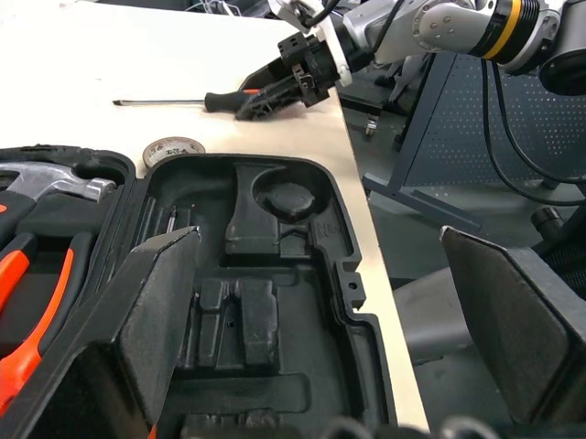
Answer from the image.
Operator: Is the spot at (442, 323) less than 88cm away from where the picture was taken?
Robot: yes
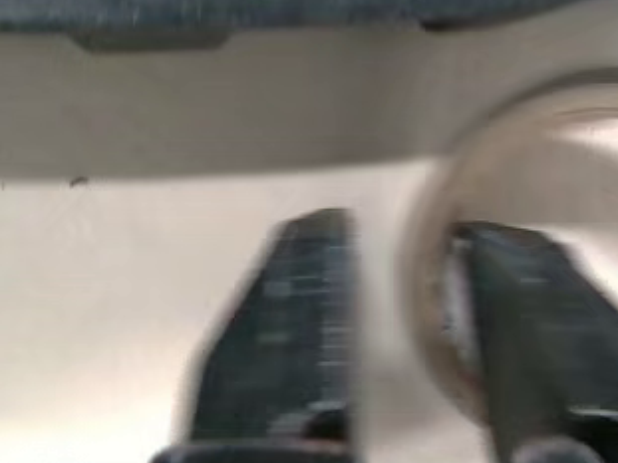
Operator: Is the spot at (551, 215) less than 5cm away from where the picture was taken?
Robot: no
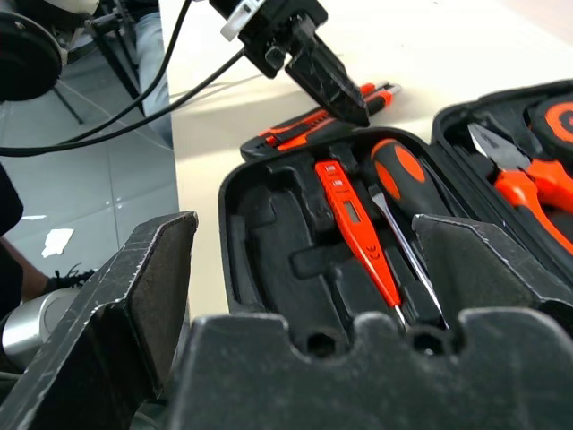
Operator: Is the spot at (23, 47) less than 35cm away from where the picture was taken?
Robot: yes
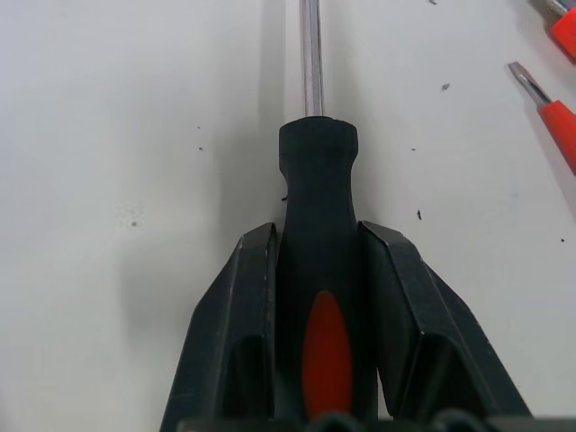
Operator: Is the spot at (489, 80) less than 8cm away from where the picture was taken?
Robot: no
